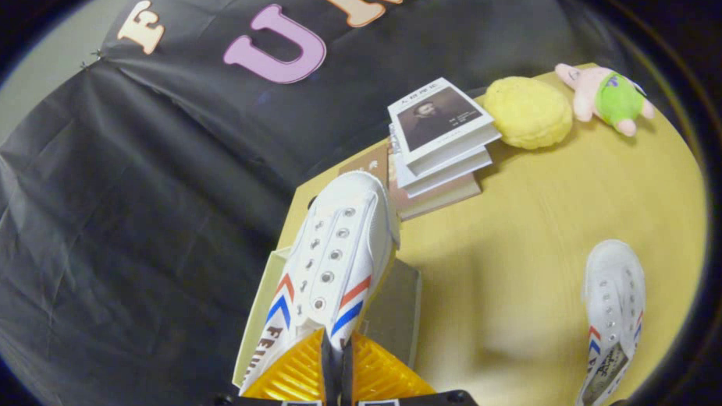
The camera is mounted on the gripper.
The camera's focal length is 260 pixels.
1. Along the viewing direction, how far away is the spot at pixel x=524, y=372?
Around 18.6 cm.
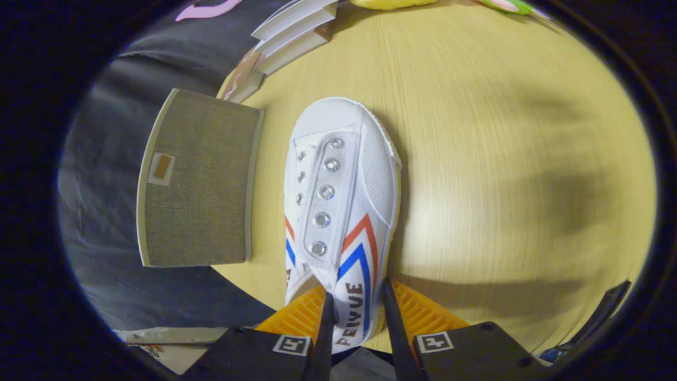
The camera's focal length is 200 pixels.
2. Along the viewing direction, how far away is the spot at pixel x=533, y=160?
Around 8.2 cm.
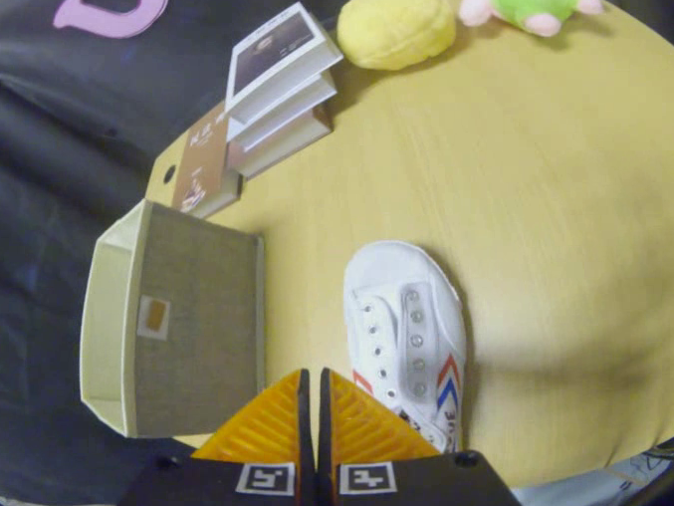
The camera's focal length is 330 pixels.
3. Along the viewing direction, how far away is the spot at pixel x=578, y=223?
Around 18.9 cm.
